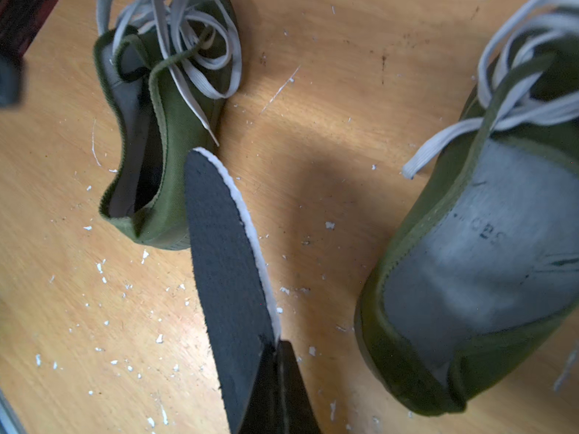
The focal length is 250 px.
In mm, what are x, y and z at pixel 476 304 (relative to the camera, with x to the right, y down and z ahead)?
(111, 49, 159)

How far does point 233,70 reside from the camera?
0.717 ft

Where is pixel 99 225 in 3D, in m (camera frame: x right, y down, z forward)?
(-0.212, 0.008, 0.258)

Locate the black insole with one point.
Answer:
(225, 256)

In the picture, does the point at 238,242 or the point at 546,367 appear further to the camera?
the point at 546,367

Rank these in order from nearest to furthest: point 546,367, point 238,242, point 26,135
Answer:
point 238,242 → point 546,367 → point 26,135

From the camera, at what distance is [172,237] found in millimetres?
192

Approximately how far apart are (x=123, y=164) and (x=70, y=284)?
0.541 ft

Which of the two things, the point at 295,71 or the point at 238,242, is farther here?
the point at 295,71

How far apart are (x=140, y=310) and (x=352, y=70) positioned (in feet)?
0.951

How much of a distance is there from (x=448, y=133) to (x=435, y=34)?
0.131 meters

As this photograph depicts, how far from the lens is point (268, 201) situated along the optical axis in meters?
0.221

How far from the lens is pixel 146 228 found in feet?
0.581

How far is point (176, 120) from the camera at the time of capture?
0.596 ft

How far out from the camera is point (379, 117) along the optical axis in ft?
0.709

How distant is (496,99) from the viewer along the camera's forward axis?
12.4 centimetres

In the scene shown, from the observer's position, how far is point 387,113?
216 mm

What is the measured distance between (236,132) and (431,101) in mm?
170
